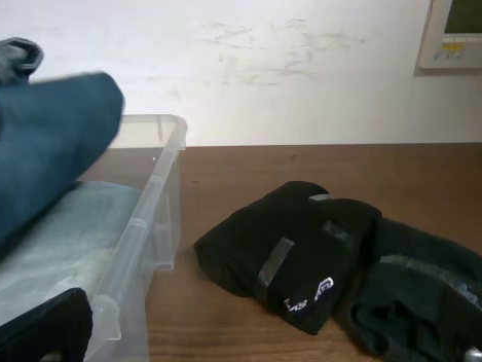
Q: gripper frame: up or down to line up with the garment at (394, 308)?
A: You'd move down.
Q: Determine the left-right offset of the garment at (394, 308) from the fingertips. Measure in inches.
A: For the garment at (394, 308): 4.3 inches right.
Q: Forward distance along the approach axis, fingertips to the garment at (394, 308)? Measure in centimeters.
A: The garment at (394, 308): 11.9 centimeters.
